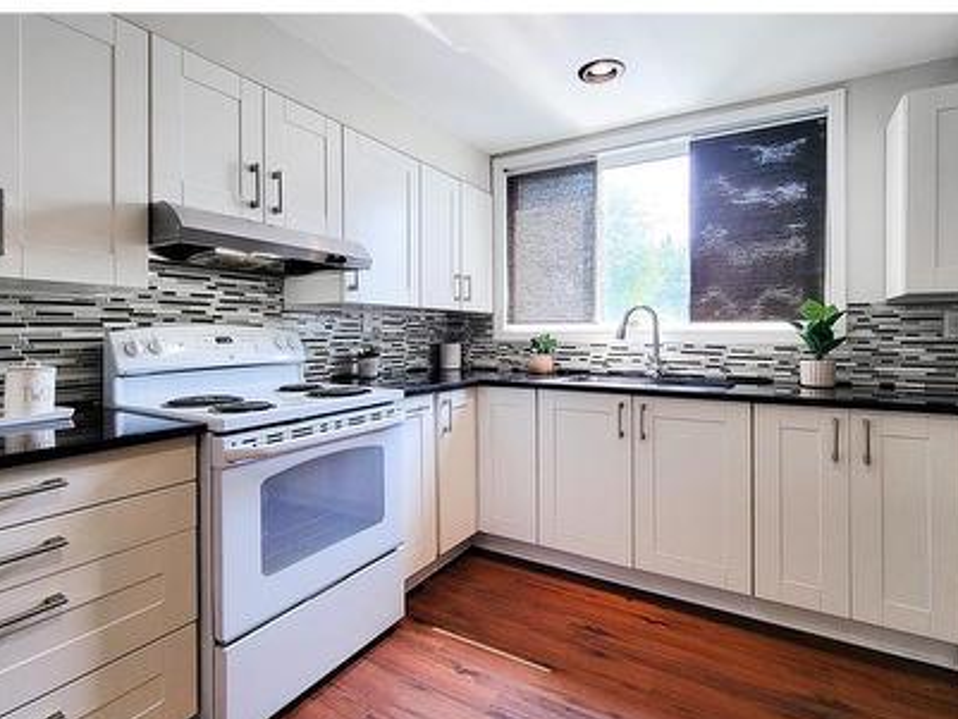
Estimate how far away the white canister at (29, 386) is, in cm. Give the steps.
Opposite edges: (29, 362), (29, 417)
True size ≈ 13.5 cm
Apparent size = 417 − 362 = 55 px
Focal length ≈ 560 px
Distance = focal length × true size ÷ apparent size = 560 × 13.5 ÷ 55 = 137.5 cm
